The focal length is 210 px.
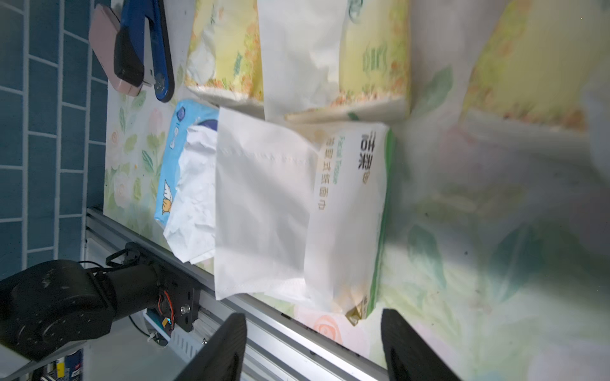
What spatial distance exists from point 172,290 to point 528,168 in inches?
15.95

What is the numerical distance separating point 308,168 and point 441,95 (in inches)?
4.43

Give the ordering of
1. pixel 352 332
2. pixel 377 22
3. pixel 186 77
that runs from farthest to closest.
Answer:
pixel 186 77 > pixel 352 332 > pixel 377 22

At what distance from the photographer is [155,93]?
330 mm

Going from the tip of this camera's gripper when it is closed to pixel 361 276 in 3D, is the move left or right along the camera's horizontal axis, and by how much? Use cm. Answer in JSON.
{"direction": "right", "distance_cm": 3.5}

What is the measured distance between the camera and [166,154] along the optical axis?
0.243m

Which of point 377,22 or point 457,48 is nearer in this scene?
point 377,22

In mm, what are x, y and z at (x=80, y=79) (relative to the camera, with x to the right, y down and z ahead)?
(-480, -231, 451)

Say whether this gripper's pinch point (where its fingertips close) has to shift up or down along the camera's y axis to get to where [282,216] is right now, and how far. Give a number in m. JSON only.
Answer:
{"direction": "up", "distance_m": 0.039}

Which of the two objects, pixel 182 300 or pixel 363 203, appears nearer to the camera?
pixel 363 203

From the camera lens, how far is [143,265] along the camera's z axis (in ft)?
1.044

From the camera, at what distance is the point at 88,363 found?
20.87 inches

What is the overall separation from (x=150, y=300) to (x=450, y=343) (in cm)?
36.5

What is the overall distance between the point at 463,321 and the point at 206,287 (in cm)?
28.7

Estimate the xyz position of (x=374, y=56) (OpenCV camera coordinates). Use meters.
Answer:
(0.041, -0.081, 0.133)

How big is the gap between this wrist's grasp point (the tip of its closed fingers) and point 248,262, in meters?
0.056

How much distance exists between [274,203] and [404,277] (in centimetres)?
12.1

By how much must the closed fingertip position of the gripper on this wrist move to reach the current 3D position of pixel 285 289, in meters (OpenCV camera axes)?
(-0.018, 0.014, 0.068)

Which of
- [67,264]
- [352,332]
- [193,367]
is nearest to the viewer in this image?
[193,367]

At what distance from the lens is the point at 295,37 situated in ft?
0.498

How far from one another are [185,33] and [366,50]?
30.3 cm

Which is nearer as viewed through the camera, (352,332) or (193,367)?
(193,367)

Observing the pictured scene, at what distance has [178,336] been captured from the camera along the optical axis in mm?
325

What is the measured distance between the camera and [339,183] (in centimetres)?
13.9

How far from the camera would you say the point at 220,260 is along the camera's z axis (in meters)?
0.130

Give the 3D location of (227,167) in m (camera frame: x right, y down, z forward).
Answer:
(-0.049, -0.017, 0.131)

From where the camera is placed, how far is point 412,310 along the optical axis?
0.174 metres
